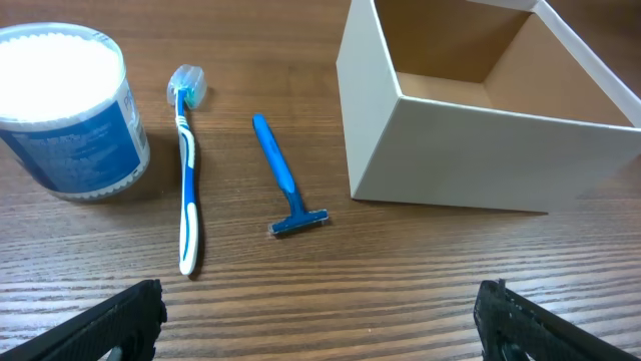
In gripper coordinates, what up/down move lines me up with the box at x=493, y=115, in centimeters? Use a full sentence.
For the arm to point straight at the box at x=493, y=115, its up/down shift in the end effector's frame is 2.1 cm up.
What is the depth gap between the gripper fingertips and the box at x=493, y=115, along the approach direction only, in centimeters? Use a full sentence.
Only counting the approach direction, the box at x=493, y=115 is forward of the fingertip plane by 12.6 cm.
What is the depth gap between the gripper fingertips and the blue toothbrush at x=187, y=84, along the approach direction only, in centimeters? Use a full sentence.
Only counting the approach direction, the blue toothbrush at x=187, y=84 is forward of the fingertip plane by 21.3 cm.
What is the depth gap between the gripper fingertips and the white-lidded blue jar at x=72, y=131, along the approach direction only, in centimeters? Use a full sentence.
Only counting the approach direction, the white-lidded blue jar at x=72, y=131 is forward of the fingertip plane by 9.6 cm.
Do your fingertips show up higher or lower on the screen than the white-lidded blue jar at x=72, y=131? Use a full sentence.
The fingertips are lower in the picture.
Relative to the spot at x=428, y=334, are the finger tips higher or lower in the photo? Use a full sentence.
The finger tips are higher in the photo.
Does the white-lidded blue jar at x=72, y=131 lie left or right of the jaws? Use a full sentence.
To reach the white-lidded blue jar at x=72, y=131, the hand has to go left.
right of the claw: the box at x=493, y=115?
yes
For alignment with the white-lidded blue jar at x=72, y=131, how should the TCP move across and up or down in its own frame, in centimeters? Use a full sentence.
To center the white-lidded blue jar at x=72, y=131 on the tool axis, the gripper moves 13.3 cm to the left and 2.0 cm up.
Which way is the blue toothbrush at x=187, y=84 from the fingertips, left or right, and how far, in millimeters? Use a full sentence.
The sideways correction needed to align the end effector with the blue toothbrush at x=187, y=84 is 114 mm to the left.
